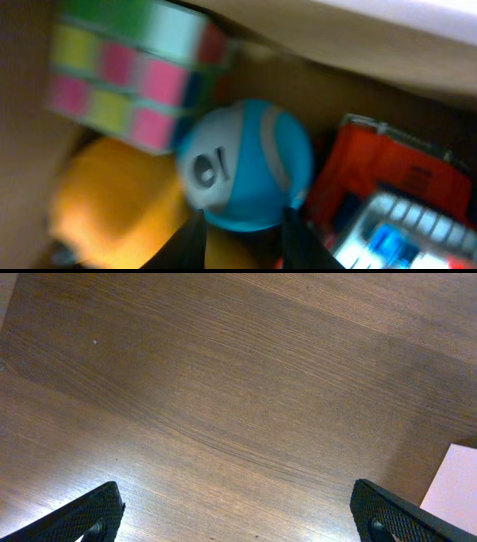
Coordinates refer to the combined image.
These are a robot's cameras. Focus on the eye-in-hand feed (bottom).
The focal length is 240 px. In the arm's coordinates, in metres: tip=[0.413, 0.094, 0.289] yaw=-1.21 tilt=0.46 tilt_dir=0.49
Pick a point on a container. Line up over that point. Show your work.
Container: pixel (453, 486)
Going straight down, the gripper lands at: (250, 429)
Offset right in the picture ≈ 0.293 m
Offset up in the picture ≈ -0.075 m
Picture right, in the arm's axes = (cos(yaw), sin(yaw)) = (cos(-1.21), sin(-1.21)) = (0.353, -0.936)
Picture up, in the arm's axes = (-sin(yaw), cos(yaw)) = (0.936, 0.353)
Move = offset right × picture right + offset up × picture up = 0.293 × (0.353, -0.936) + (-0.075) × (0.936, 0.353) = (0.033, -0.301) m
Goal = tip + move = (0.413, 0.094) + (0.033, -0.301) = (0.446, -0.207) m
Length of the move = √(0.033² + (-0.301)²) = 0.303 m
Lined up already (within 0.02 m)? 0.303 ≥ 0.02, so no
